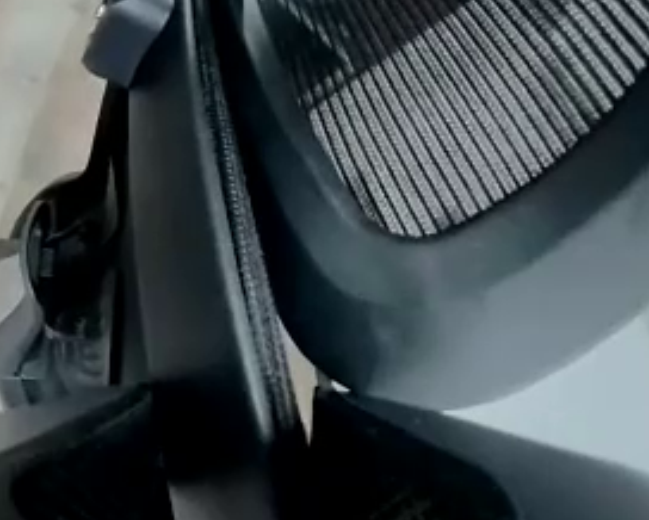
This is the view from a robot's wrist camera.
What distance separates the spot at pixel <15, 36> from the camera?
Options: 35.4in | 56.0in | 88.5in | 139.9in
35.4in
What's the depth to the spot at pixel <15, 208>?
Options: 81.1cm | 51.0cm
81.1cm
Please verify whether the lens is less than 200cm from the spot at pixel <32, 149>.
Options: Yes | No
Yes
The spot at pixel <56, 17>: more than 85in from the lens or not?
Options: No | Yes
No
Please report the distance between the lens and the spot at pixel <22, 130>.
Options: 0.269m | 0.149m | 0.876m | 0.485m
0.876m
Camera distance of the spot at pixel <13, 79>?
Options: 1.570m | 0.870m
0.870m
